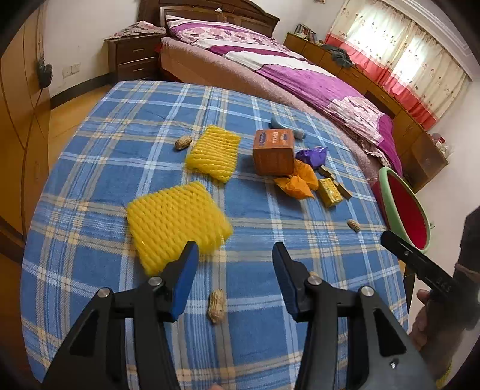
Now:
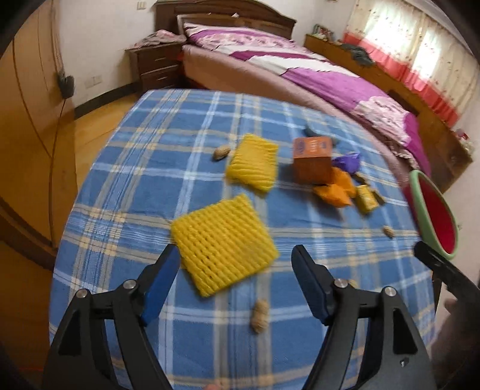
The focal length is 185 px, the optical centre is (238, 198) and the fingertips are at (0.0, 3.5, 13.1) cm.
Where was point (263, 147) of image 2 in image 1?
[225, 138]
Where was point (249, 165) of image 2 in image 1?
[208, 155]
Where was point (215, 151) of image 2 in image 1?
[177, 141]
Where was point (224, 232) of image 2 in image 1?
[179, 220]
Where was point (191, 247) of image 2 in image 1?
[144, 234]
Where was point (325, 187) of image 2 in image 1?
[286, 179]
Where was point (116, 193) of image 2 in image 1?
[80, 183]
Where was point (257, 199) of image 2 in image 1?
[215, 189]
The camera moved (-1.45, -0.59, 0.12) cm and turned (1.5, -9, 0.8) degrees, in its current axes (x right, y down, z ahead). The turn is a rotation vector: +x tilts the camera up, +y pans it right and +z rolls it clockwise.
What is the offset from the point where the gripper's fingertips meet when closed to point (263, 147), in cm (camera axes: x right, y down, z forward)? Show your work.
Same point in image 1: (225, 138)
Lens distortion: too large to triangulate
Depth by eye ≈ 24.0 cm
Right of the camera ≈ 3.5 cm
Down from the camera ≈ -6.8 cm
From the fingertips = (right, down, depth) - fingertips = (3.5, -6.8, 24.0) - (0.0, 3.5, 13.1) = (3.5, -10.3, 10.9) cm
Between the fingers? no
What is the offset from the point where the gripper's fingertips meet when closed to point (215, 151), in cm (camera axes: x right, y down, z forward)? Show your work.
Same point in image 1: (177, 141)
Lens distortion: small
With the camera's turn undone = (177, 141) rotated by (-1.5, 9, -0.8) degrees = (207, 149)
Shift in x = 207 - 215 = -8 px, too small to triangulate
Depth by eye ≈ 23.0 cm
Right of the camera ≈ -2.9 cm
Down from the camera ≈ -6.1 cm
From the fingertips = (right, down, depth) - fingertips = (-2.9, -6.1, 23.0) - (0.0, 3.5, 13.1) = (-2.9, -9.6, 9.9) cm
Between the fingers? no
